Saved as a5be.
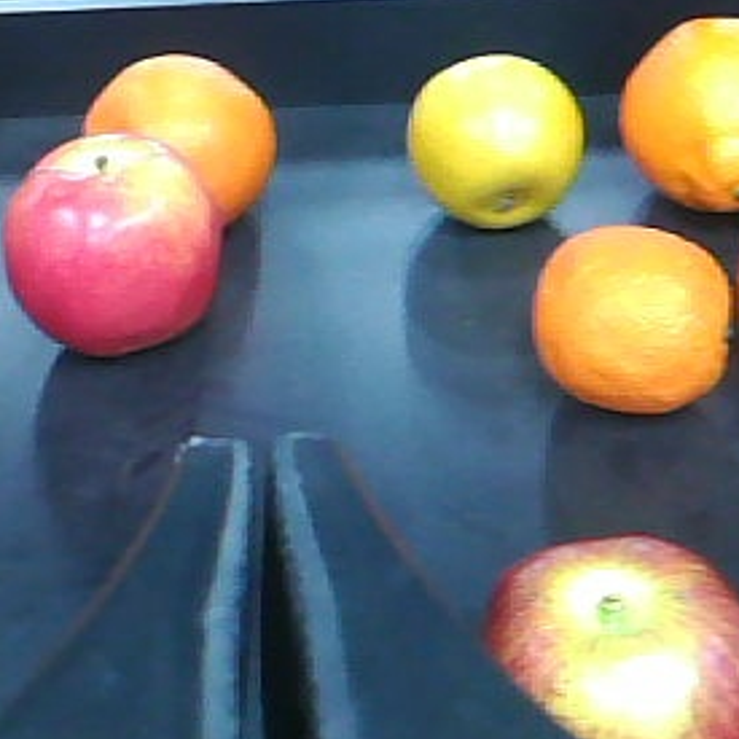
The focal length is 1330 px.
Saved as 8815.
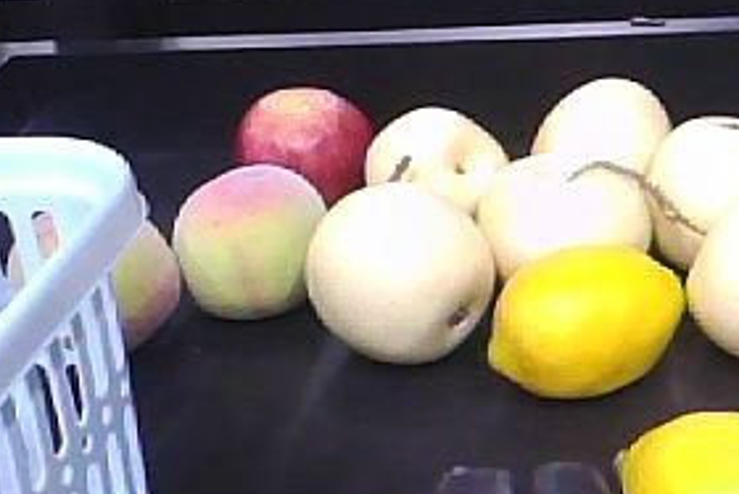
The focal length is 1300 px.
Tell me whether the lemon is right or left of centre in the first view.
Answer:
Right.
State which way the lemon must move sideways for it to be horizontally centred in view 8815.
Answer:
Left.
